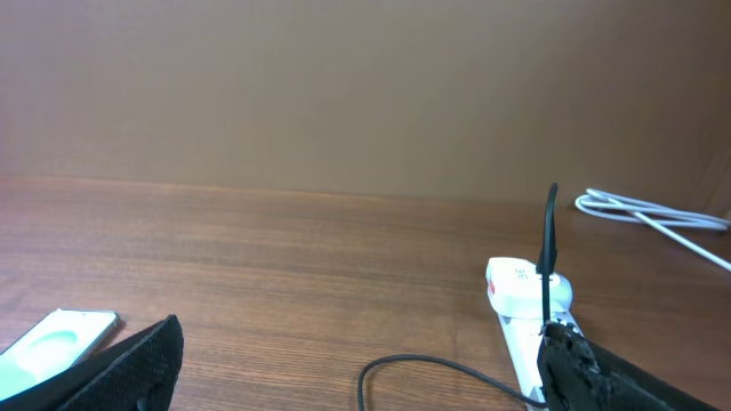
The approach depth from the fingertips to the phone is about 17.4 centimetres.
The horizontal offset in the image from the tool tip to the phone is 26.3 centimetres left.
